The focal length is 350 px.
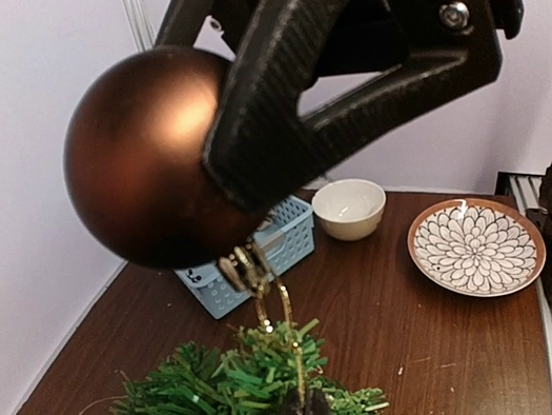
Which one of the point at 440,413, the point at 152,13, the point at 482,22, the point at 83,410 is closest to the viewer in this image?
the point at 482,22

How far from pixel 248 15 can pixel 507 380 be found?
0.42 metres

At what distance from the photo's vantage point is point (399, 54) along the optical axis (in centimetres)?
10.0

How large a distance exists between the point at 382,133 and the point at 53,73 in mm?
647

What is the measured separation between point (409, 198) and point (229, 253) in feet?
1.99

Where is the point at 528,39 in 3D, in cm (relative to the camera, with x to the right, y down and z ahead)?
(42.7, -29.7, 45.3)

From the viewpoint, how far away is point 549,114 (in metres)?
0.51

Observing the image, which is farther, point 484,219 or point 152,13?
point 152,13

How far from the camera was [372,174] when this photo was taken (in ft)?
2.34

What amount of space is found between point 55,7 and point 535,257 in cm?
88.1

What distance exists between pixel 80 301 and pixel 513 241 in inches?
29.32

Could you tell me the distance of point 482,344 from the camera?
1.145 ft

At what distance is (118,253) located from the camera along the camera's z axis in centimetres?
6.4

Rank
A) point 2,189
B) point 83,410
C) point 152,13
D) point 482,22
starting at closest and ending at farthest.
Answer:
point 482,22, point 83,410, point 2,189, point 152,13

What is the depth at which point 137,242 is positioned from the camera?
59 millimetres

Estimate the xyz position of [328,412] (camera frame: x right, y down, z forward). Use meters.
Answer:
(0.012, 0.049, 0.075)

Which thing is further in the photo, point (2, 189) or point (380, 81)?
point (2, 189)

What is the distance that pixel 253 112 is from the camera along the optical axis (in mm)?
52

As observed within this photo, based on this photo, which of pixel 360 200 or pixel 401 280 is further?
pixel 360 200

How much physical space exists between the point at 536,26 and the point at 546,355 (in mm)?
521

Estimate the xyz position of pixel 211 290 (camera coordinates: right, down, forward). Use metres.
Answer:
(-0.085, 0.107, 0.449)

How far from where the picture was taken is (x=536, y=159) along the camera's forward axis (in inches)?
22.15

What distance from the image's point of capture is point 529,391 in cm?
28.0
